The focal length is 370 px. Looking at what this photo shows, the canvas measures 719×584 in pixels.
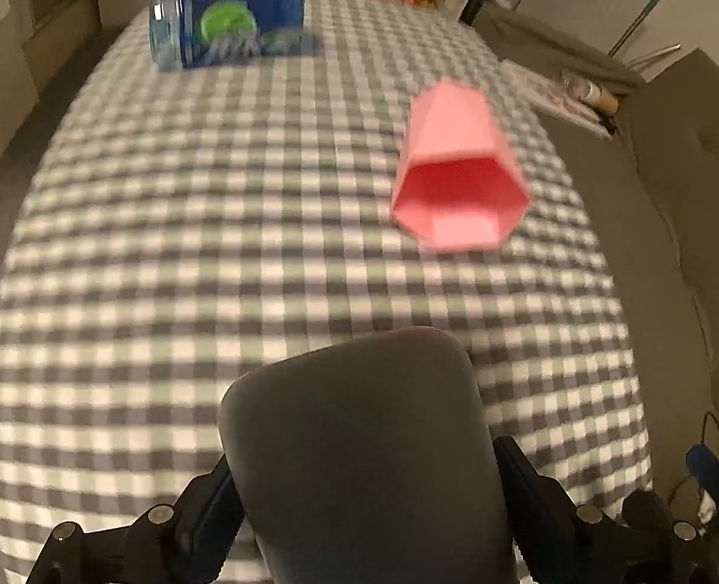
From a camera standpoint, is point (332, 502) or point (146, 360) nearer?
point (332, 502)

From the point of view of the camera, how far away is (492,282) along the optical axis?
0.194 m

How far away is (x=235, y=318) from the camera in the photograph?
15.5 cm

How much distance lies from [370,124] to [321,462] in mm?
216

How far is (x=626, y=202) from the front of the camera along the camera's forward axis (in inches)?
26.19

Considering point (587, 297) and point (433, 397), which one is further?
point (587, 297)

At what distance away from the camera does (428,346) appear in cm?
8.5

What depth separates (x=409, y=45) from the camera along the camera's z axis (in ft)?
0.980

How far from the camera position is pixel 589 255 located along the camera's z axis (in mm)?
228

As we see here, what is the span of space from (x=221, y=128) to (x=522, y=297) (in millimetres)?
206

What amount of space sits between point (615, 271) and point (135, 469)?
71.3cm

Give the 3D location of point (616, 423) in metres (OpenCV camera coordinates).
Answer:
(0.160, 0.076, 0.175)

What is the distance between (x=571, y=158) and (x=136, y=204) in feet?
2.593

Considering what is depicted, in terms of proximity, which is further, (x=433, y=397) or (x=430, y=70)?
(x=430, y=70)

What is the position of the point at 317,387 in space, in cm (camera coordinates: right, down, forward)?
(-0.9, 2.1, 8.0)

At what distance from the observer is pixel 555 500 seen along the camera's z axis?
0.069 metres

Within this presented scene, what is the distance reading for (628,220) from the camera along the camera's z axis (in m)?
0.634

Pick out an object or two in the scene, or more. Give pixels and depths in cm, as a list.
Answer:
- dark grey rounded cup (370, 509): 6.9 cm
